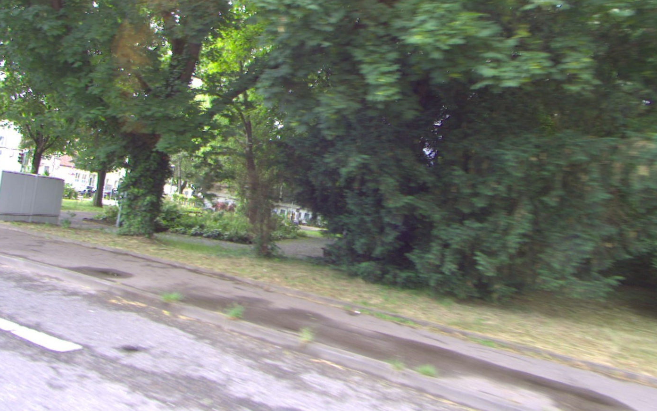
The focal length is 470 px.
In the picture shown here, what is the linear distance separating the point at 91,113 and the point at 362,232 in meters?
6.25

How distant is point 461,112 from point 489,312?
11.1ft

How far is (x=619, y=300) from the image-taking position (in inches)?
403

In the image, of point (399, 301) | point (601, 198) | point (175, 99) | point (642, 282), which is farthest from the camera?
point (642, 282)

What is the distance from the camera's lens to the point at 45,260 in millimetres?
7279

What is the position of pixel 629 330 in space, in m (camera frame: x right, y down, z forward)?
(4.58, 1.84, 7.45)

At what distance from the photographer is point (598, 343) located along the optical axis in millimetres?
6600

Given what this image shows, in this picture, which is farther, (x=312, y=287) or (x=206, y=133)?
(x=206, y=133)

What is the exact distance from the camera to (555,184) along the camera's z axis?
298 inches

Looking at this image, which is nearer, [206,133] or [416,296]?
[416,296]

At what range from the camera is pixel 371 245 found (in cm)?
916

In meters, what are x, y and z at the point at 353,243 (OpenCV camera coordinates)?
(0.52, 0.80, 10.27)

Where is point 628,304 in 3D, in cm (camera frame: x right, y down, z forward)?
(617, 196, 1006)

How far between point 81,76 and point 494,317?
8709mm

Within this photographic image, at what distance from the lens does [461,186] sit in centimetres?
693

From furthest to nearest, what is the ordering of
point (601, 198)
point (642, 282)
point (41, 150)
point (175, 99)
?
point (41, 150), point (642, 282), point (175, 99), point (601, 198)

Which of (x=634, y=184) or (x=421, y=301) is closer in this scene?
(x=634, y=184)

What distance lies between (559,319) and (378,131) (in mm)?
4253

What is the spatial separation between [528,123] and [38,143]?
112 feet

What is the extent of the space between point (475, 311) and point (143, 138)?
347 inches

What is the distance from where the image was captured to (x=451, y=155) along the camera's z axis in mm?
7455

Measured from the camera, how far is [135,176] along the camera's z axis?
11.0 meters

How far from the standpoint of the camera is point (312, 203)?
39.5 ft
